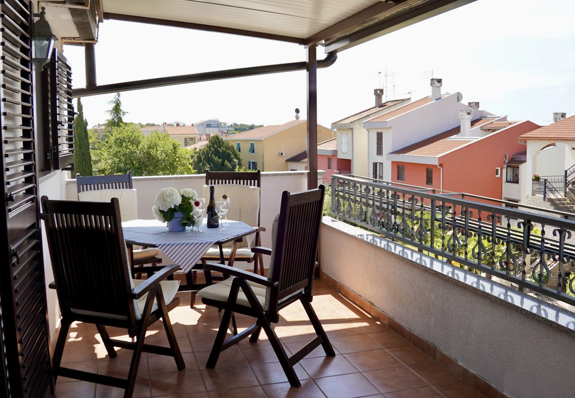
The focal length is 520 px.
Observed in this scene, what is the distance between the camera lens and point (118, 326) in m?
2.65

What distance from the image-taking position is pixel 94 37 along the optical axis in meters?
4.54

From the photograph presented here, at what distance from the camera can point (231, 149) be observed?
83.9 feet

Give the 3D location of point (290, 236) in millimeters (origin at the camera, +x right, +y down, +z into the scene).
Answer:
(16, 205, 2824)

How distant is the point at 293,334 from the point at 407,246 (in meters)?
1.46

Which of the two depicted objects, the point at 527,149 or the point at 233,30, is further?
the point at 527,149

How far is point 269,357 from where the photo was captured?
3.24 metres

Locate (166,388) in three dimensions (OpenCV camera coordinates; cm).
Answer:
(-66, 103, 283)

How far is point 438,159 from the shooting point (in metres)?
20.7

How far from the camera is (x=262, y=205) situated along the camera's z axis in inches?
217

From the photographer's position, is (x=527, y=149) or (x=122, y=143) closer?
(x=527, y=149)

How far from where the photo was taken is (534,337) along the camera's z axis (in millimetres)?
2418

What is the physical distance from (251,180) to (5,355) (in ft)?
10.2

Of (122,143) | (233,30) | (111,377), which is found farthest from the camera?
(122,143)

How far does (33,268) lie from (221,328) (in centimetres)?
112

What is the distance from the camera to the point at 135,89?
5.38m

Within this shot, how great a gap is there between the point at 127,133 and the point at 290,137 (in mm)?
12136

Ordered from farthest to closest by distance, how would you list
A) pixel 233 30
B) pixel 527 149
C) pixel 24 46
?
pixel 527 149 > pixel 233 30 > pixel 24 46

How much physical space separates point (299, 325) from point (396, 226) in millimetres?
1043

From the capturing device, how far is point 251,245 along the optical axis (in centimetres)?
514

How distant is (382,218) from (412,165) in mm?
18692

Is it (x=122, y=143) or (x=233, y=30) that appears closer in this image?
(x=233, y=30)

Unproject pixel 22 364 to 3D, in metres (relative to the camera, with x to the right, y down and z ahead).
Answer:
(-1.04, 0.65, 2.05)
